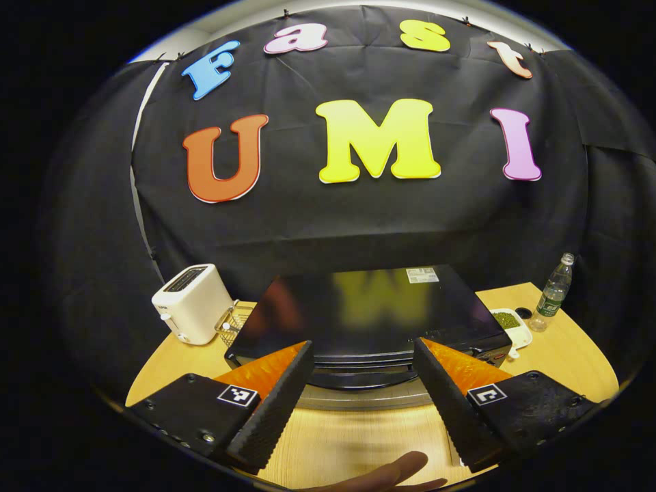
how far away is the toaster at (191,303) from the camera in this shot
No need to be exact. 40cm
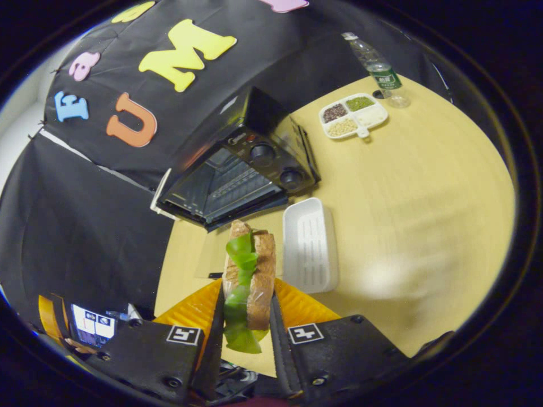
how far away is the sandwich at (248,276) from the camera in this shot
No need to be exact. 11cm
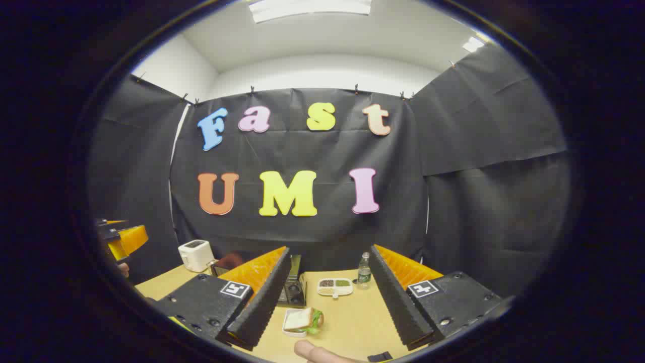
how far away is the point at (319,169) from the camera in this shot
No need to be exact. 102cm
